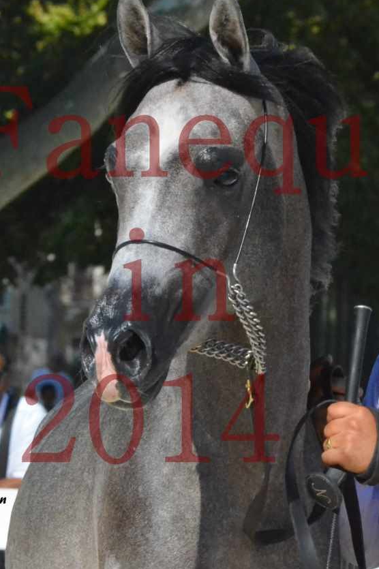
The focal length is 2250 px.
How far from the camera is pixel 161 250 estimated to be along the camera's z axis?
16.3ft

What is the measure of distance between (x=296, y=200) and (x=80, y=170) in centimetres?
1693

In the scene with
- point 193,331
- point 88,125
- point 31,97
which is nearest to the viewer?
point 193,331

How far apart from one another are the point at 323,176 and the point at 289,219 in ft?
1.26

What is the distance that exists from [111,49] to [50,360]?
34762mm

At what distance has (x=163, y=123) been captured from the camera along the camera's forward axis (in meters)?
5.30

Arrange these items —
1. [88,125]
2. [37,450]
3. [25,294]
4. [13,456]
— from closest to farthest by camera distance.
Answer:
1. [37,450]
2. [13,456]
3. [88,125]
4. [25,294]

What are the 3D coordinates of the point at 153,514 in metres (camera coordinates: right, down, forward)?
(-0.08, 0.54, 5.30)

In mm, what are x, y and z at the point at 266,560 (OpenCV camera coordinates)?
(184, 656, 5353)

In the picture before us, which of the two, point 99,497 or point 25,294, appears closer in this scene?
point 99,497

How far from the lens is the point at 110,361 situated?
465 centimetres

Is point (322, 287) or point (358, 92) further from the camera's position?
point (358, 92)

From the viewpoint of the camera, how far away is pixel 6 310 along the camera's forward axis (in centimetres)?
7902

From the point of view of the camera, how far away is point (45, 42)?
25.6 meters

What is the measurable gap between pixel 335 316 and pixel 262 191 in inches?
792

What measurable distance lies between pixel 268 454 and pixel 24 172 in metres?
14.2

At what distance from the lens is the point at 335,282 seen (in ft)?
86.2

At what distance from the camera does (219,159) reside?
5.19 metres

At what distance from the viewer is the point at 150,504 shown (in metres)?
5.33

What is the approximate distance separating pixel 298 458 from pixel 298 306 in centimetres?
39

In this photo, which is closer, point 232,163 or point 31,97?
point 232,163

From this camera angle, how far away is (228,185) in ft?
17.2

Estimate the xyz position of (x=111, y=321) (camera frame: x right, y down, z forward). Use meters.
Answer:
(-0.16, 0.08, 4.65)
